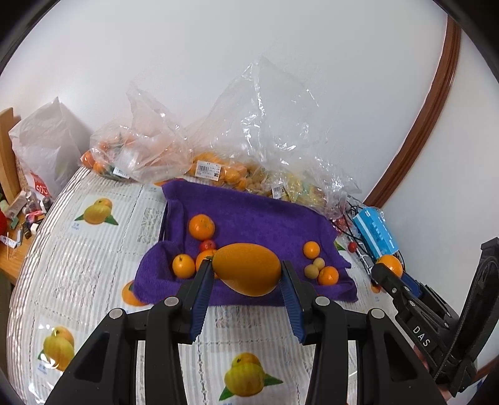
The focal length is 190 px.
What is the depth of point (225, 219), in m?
0.360
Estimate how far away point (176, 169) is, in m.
0.300
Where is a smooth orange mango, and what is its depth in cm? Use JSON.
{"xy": [246, 269], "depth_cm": 10.7}
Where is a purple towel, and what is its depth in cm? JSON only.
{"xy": [256, 221], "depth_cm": 38.5}
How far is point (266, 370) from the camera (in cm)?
19.3
